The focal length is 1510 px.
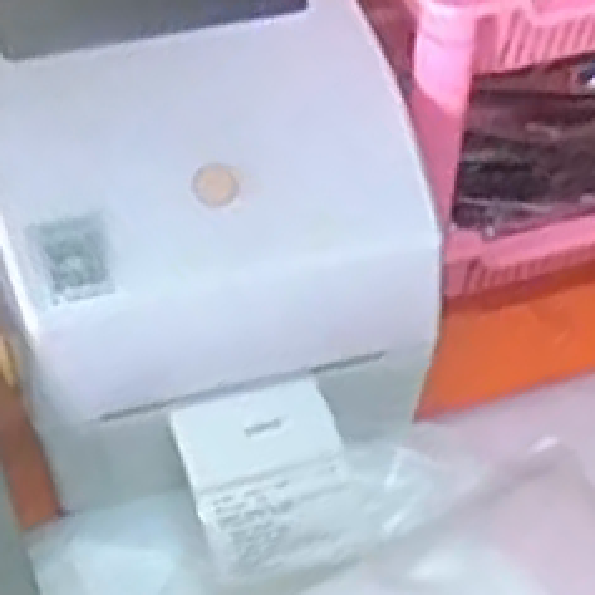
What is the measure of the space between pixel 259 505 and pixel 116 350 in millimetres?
82

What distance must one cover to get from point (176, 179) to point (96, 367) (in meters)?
0.079

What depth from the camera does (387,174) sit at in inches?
23.95

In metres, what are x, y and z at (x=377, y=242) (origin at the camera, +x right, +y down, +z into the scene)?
(0.032, -0.021, 0.602)

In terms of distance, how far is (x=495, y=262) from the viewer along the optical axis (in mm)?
724

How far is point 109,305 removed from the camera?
572 mm

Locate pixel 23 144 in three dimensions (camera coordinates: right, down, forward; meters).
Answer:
(-0.106, -0.059, 0.595)

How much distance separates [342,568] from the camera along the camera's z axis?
1.951 ft

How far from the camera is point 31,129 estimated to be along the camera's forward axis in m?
0.598

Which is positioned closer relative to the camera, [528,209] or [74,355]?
[74,355]

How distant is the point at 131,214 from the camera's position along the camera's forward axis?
584 millimetres

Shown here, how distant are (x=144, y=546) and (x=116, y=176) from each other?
6.24 inches

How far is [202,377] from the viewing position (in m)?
0.606

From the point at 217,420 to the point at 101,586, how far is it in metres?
0.087

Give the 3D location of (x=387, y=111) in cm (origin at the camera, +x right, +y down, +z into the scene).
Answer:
(3.6, -7.4, 61.7)

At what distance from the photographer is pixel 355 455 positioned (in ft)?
2.118

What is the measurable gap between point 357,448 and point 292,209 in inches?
4.46

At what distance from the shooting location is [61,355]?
1.876 feet

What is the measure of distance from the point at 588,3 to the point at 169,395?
0.234 m

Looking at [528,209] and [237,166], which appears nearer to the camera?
[237,166]
